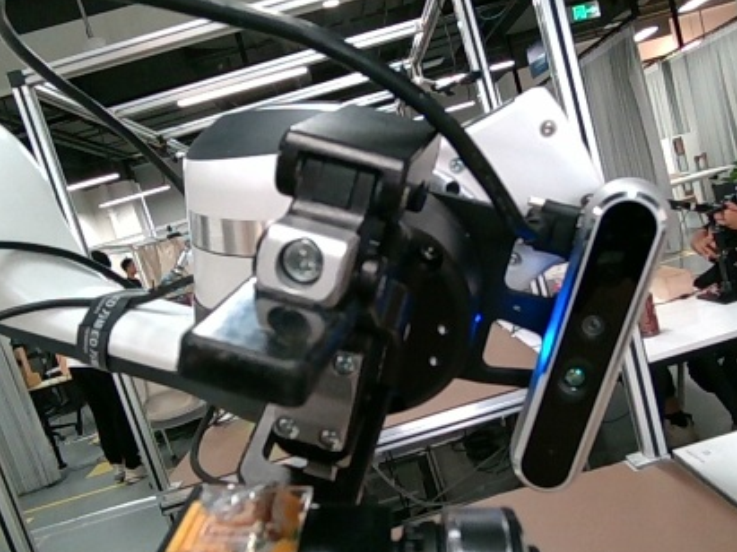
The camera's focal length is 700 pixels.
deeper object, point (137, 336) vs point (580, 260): point (137, 336)
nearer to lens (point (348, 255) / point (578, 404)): point (348, 255)
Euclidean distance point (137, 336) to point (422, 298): 7.0 inches
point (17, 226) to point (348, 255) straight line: 12.4 inches
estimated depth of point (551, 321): 8.6 inches
